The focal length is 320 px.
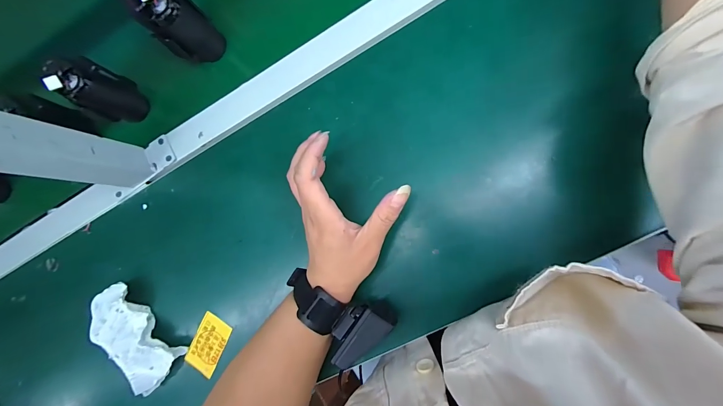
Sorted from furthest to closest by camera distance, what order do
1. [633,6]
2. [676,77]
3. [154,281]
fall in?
[154,281] → [633,6] → [676,77]

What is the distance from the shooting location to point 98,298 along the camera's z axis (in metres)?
0.392

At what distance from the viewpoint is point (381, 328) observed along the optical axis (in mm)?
295

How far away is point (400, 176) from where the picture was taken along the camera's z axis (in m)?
0.345

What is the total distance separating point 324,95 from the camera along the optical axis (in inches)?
14.26

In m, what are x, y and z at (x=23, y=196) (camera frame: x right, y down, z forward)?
(-0.694, -0.013, 0.666)

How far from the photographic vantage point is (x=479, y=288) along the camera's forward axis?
33.5 cm

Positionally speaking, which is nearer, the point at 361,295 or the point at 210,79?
the point at 361,295

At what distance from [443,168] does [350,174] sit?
0.100 m

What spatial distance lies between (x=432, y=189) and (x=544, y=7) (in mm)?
208

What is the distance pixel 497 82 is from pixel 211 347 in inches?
16.81

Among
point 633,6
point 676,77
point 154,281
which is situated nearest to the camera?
point 676,77

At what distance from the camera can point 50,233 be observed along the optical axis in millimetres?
452

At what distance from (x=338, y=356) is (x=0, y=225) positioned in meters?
0.773

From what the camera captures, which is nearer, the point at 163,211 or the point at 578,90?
the point at 578,90

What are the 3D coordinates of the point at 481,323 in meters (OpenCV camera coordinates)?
(0.096, 0.097, 0.259)

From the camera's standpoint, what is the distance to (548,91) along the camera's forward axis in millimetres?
311

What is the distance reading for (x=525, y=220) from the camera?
0.332 m

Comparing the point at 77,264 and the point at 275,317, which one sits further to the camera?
the point at 77,264

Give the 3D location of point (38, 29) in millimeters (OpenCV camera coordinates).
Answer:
(-712, -383, 713)

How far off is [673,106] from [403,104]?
211 mm

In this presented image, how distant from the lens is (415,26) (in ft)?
1.119

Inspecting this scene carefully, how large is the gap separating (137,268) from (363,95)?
0.350 metres
